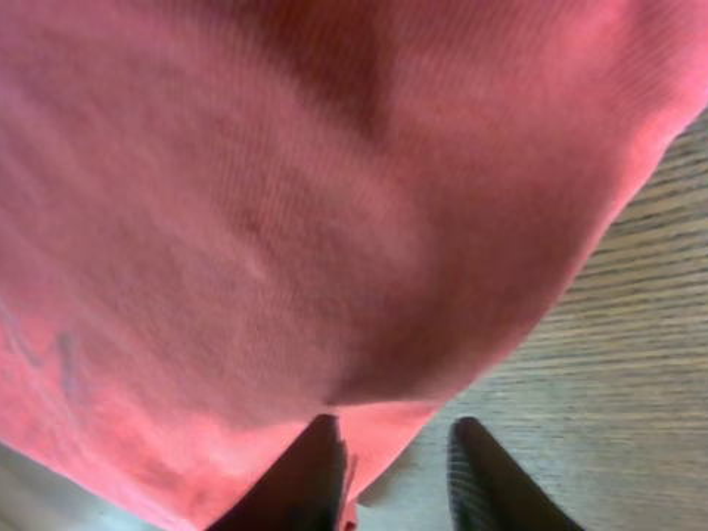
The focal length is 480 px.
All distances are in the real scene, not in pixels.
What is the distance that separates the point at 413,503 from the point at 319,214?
130 millimetres

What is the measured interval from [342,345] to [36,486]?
21.34 inches

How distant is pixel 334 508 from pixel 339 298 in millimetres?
38

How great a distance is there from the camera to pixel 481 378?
11.5cm

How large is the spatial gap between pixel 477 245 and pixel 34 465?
19.28 inches

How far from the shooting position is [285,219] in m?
0.084

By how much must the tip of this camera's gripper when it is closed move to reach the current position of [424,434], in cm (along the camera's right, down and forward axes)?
(1.3, 1.5, 4.6)

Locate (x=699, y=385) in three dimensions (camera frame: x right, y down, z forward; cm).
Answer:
(6.8, 2.4, 8.8)

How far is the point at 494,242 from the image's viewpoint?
0.249 feet

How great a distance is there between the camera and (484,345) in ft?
0.292

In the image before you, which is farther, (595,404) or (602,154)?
(595,404)

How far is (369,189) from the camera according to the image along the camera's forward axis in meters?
0.075

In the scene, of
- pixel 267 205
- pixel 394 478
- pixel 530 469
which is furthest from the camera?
pixel 394 478

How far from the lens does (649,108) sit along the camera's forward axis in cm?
5.8

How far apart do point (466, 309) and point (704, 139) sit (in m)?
0.045

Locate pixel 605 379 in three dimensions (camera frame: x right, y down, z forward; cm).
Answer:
(5.4, 2.4, 9.8)

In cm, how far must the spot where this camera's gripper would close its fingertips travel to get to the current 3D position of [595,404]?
4.7

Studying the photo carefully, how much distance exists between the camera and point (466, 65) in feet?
0.197

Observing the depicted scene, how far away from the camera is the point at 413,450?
0.486 feet

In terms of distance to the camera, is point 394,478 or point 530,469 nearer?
point 530,469

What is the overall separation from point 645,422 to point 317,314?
75 millimetres

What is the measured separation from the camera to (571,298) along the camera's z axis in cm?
9.0

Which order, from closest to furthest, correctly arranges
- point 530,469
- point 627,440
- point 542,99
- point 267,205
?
point 542,99 < point 267,205 < point 627,440 < point 530,469

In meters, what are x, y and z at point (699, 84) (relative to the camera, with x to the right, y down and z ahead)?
(0.044, -0.023, 0.056)

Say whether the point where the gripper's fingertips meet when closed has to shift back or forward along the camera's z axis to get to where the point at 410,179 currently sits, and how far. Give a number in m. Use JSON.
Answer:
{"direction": "back", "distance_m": 0.022}

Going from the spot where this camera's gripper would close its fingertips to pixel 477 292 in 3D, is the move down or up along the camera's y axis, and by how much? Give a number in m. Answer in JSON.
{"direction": "up", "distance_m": 0.030}

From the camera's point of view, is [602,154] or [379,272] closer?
[602,154]
